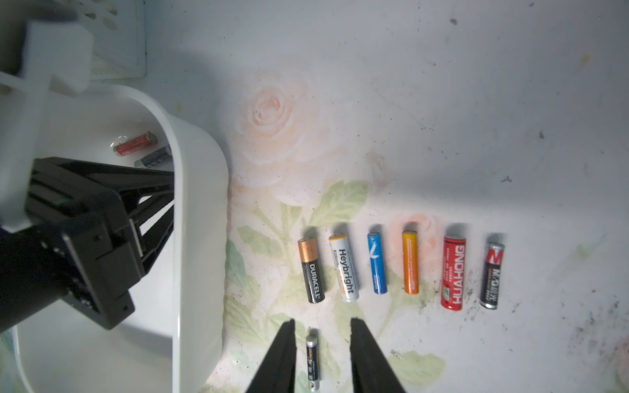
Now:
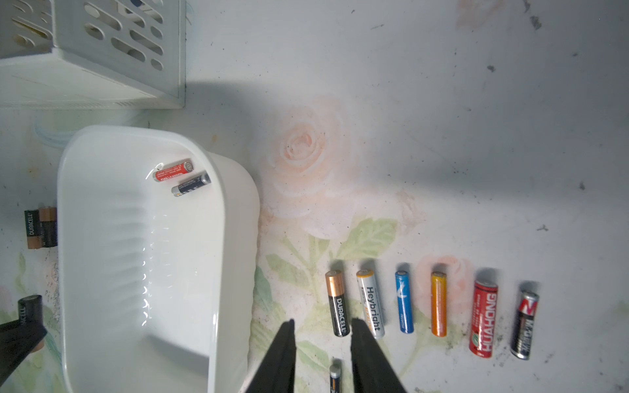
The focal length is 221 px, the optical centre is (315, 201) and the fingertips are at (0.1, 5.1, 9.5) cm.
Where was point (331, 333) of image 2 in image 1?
[306, 302]
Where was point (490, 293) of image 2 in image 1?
[459, 245]
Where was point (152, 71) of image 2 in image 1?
[107, 33]
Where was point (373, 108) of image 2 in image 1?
[341, 67]
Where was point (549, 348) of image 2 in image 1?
[516, 297]
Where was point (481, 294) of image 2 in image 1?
[450, 248]
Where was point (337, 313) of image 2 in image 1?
[311, 280]
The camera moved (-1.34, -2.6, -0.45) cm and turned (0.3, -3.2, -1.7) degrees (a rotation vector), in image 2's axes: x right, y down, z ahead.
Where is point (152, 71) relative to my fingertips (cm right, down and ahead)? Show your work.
Match in image 1: (107, 33)
Lens distortion: small
Corrected for the turn = (107, 33) rotated by (-0.3, 3.2, 1.7) degrees = (135, 37)
Shift in y = 37 - 71 = -34 px
Pixels from centre = 37 - 201 = -164 px
Depth = (focal length × move down - pixels from centre × move ahead) / shift = (221 × (-2.6) - (-164) × (-0.45)) / (-34) = (-574.6 - 73.8) / (-34) = -648.4 / (-34) = 19.1 cm
Right of the camera ≈ -14.2 cm
Down from the camera ≈ -10.5 cm
Offset = (right, down, depth) - fingertips = (-14.2, -10.5, 19.1) - (0.1, 5.1, 9.5) = (-14.3, -15.6, 9.6) cm
Between the fingers? no
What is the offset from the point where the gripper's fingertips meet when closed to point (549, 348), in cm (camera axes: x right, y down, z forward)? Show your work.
Match in image 1: (516, 297)
Lens distortion: small, but non-square pixels can throw off triangulation
Estimated depth ≈ 15.2 cm
Right of the camera ≈ 16.2 cm
Down from the camera ≈ 9.5 cm
Offset = (right, down, depth) - fingertips = (16.2, 9.5, 15.2) - (0.1, 5.1, 9.5) = (16.1, 4.4, 5.7) cm
Between the fingers? no
